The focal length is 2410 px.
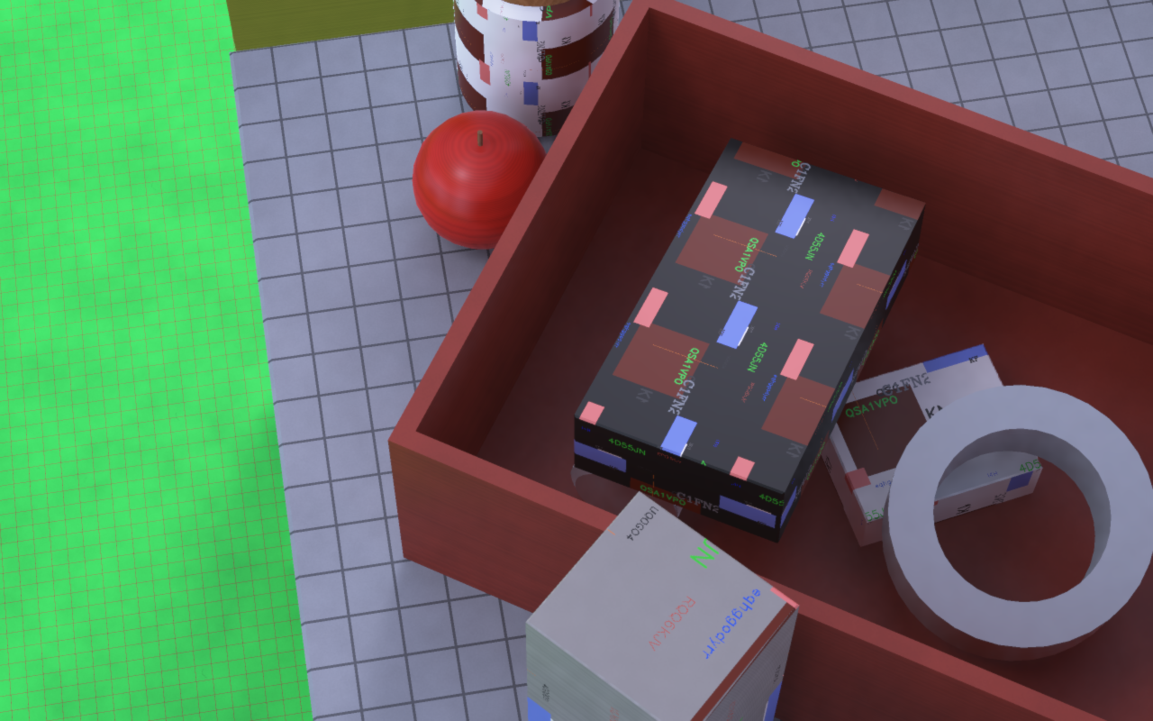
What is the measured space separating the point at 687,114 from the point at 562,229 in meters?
0.100

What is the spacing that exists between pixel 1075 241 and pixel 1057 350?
0.215 feet

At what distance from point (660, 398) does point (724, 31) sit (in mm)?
189

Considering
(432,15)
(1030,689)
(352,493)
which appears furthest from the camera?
(432,15)

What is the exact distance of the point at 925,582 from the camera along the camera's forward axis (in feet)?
3.400

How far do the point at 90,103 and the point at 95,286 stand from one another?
0.648 feet

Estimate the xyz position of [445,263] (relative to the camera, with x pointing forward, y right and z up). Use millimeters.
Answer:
(1190, -65, 48)

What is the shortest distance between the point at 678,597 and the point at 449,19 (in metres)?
0.861

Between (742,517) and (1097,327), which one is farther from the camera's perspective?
(1097,327)

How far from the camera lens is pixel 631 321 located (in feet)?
3.459

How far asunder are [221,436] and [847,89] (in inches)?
42.23

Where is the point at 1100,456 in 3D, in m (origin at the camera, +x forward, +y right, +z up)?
(1.044, 0.227, -0.042)

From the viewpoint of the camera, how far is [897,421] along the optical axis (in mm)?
1115

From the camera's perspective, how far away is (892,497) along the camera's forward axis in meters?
1.046

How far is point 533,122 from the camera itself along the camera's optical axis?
1208 mm

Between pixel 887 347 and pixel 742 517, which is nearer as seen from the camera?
pixel 742 517

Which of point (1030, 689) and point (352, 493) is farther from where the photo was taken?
point (352, 493)

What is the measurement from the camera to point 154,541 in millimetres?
2021

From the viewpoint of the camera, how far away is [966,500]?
3.637ft

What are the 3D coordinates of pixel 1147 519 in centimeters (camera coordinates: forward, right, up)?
(103.7, 24.5, -6.8)

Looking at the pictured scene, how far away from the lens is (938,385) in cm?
112.4

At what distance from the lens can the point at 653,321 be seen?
1054 mm

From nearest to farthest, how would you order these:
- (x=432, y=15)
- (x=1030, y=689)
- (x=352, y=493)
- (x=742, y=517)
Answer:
(x=1030, y=689) < (x=742, y=517) < (x=352, y=493) < (x=432, y=15)
